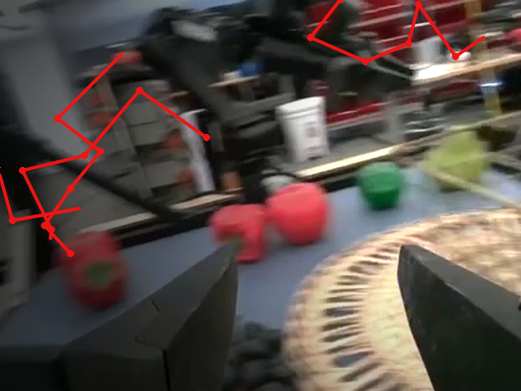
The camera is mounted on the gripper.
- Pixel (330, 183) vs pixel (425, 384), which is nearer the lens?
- Pixel (425, 384) is closer.
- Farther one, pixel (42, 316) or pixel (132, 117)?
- I think pixel (132, 117).
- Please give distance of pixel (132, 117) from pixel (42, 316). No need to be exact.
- About 2159mm, straight-line.
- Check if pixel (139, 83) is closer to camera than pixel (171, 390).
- No.
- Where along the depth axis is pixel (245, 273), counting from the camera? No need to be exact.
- The camera is 502mm from pixel (245, 273).
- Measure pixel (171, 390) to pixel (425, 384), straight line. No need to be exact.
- roughly 267mm
